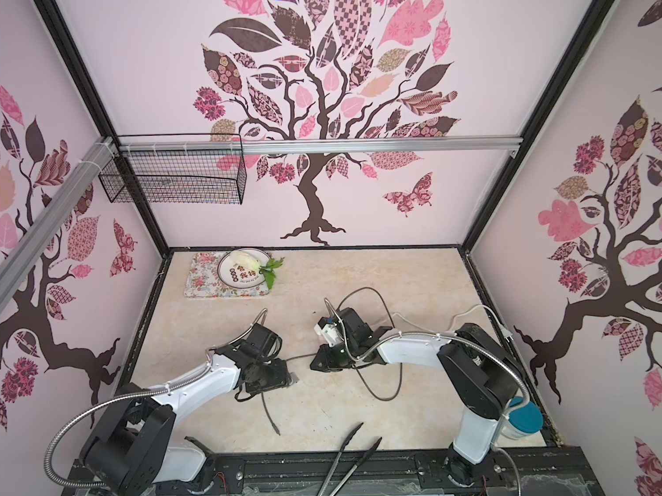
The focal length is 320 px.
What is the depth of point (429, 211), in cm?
118.2
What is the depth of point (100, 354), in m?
0.888
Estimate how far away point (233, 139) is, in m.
0.940
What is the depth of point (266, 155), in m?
0.994
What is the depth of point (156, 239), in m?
1.190
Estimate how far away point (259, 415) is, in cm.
84.6
